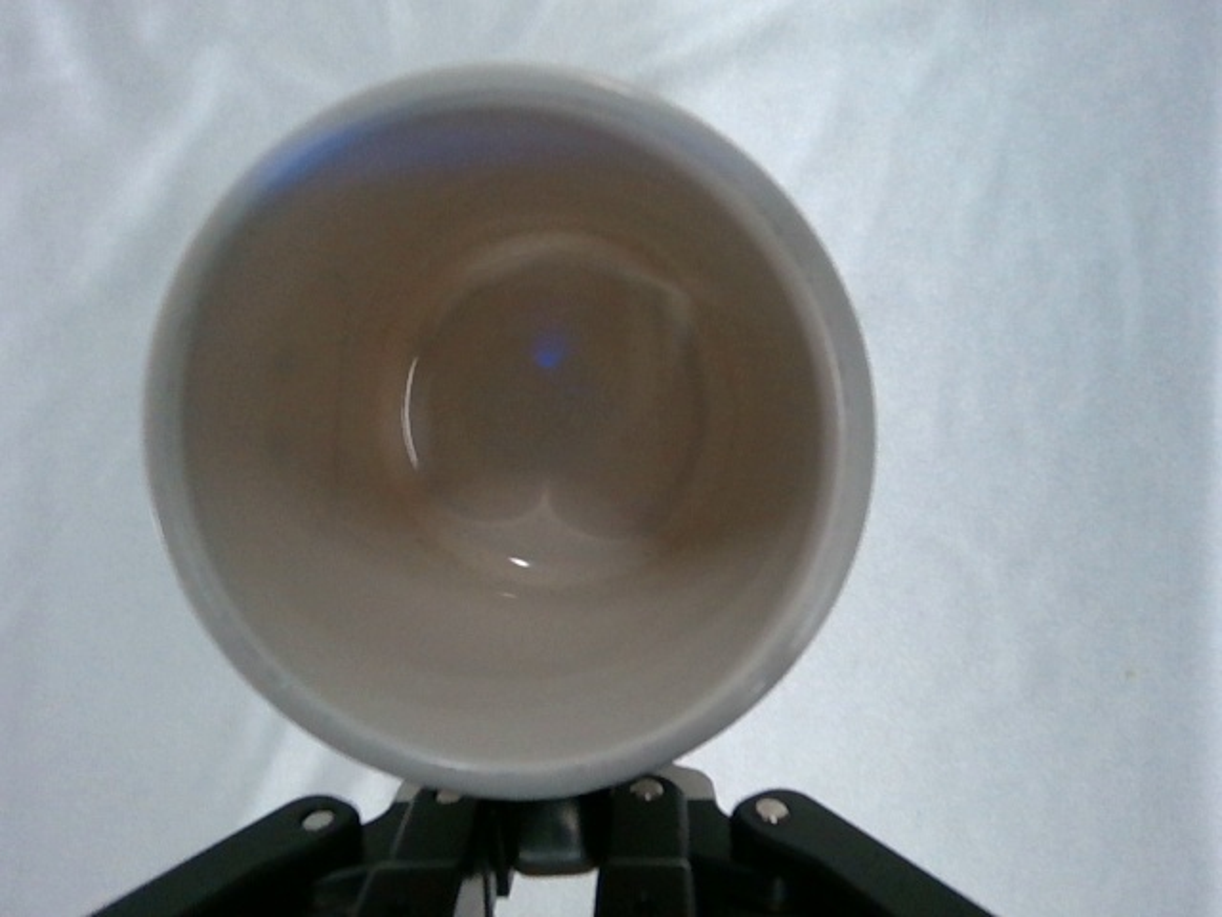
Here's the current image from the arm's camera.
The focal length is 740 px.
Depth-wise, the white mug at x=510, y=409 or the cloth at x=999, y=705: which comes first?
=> The white mug
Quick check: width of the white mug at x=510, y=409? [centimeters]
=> About 11.0 cm
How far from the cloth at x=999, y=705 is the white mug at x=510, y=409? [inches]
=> About 7.8 in
